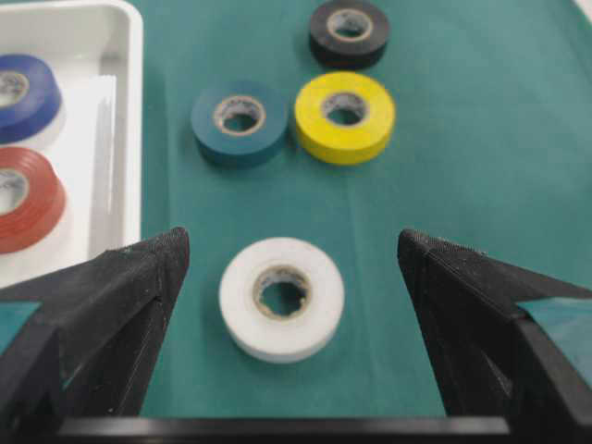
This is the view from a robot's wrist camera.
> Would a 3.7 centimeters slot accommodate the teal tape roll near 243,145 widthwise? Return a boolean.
False
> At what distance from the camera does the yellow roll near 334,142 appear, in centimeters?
43.0 centimeters
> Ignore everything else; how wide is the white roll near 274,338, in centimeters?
7.7 centimeters
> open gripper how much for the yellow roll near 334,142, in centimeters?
7.3 centimeters
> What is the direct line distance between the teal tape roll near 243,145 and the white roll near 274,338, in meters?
0.145 meters
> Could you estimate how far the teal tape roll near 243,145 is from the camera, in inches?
16.8 inches
